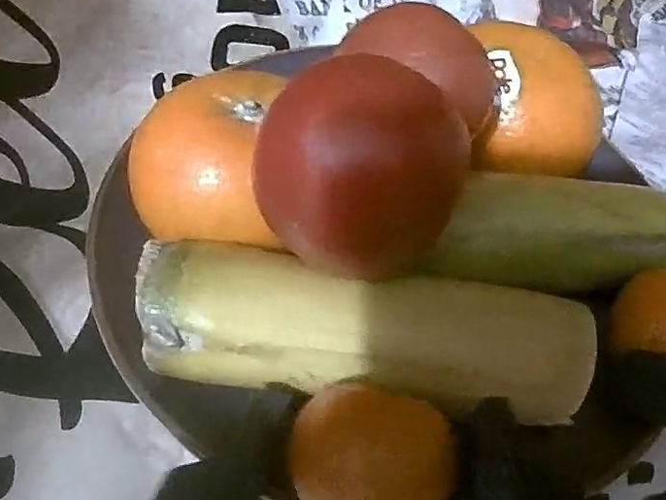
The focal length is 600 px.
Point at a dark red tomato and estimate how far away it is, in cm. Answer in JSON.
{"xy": [362, 150], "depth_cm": 10.9}
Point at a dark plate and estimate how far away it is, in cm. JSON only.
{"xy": [600, 444], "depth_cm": 14.4}
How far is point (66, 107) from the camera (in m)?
0.201
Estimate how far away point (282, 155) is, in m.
0.111
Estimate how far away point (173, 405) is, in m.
0.131
